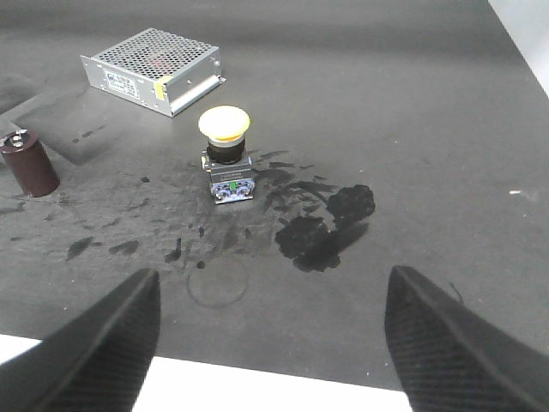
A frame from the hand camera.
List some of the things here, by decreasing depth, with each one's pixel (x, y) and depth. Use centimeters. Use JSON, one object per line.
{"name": "silver metal power supply", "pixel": [156, 69], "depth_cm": 45.6}
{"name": "dark brown cylinder", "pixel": [22, 151], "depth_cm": 33.8}

